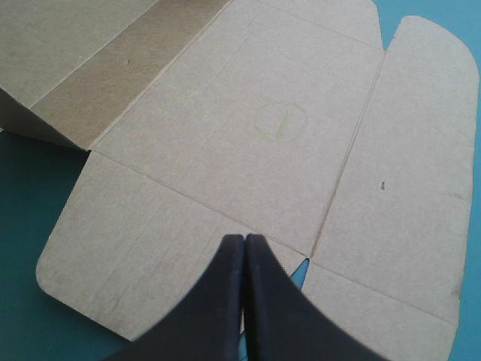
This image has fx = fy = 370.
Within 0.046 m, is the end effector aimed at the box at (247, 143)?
Yes
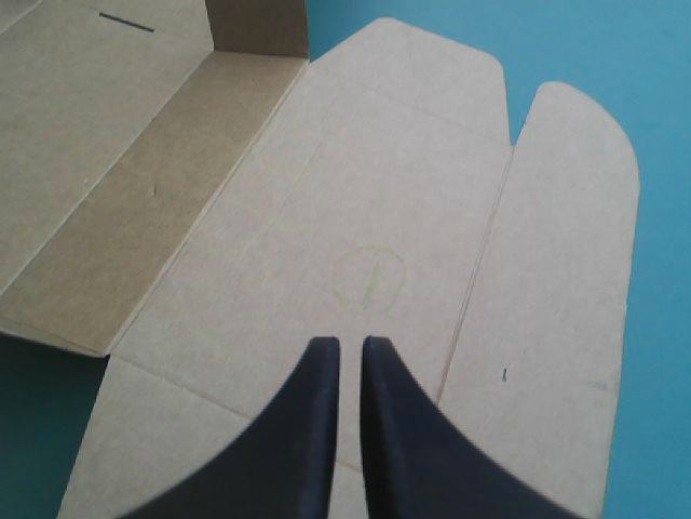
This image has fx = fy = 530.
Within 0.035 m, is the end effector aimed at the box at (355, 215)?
No
